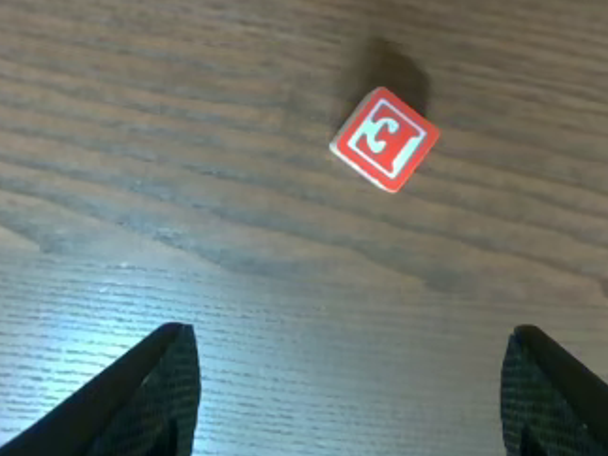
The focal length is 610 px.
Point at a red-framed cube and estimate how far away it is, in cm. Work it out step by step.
Location: (384, 140)
Edges: (353, 115), (417, 165)
Span in pixels = sqrt((417 - 353)^2 + (165 - 115)^2) = 81 px
Real span ≈ 3.1 cm
Distance from the camera = focal length * real span / span in pixels = 610 * 3.1 / 81 = 23.3 cm
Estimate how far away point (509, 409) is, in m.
0.090
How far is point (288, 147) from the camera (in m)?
0.257
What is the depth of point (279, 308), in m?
0.256
